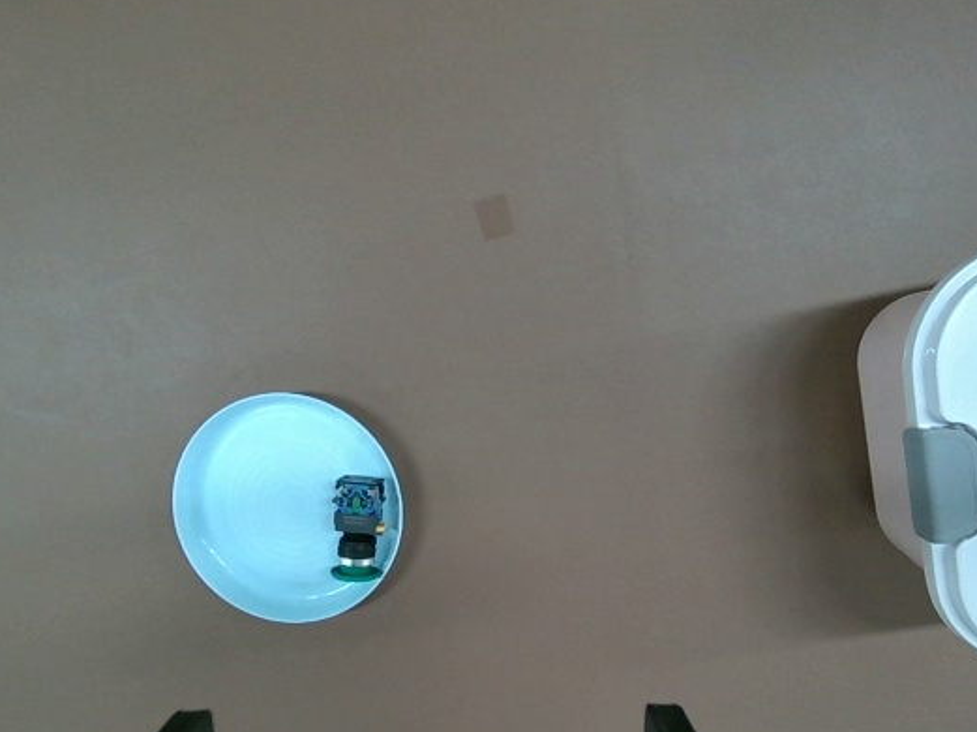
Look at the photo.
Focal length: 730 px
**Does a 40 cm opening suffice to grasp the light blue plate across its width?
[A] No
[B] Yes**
[B]

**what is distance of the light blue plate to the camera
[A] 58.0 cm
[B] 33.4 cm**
[A]

